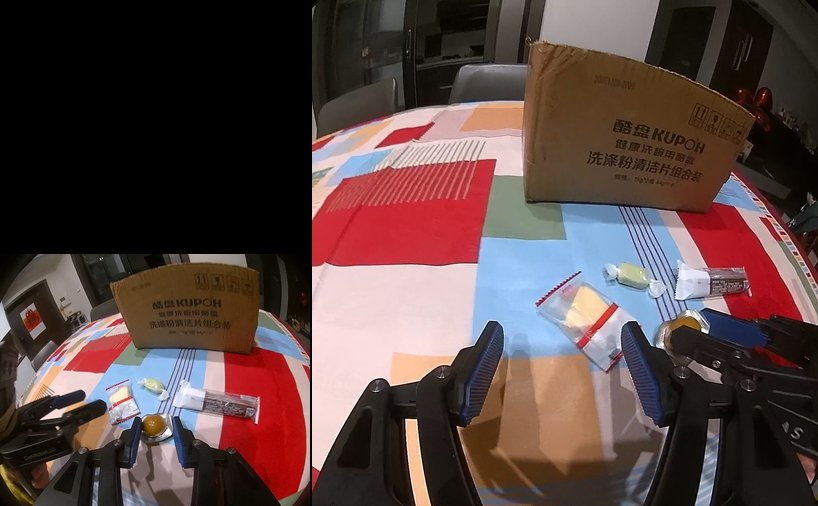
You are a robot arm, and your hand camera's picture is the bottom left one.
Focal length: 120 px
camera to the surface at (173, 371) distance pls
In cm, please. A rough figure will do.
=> 18 centimetres or so.
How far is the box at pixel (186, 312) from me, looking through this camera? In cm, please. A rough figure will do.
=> The depth is 15 centimetres.
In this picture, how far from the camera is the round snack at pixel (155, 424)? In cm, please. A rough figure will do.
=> 12 centimetres from the camera.
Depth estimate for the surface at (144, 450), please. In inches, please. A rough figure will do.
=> I'd say 5 inches.
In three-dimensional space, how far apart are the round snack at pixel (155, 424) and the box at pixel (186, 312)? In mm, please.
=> Around 159 millimetres.
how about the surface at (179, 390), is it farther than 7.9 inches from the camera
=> no
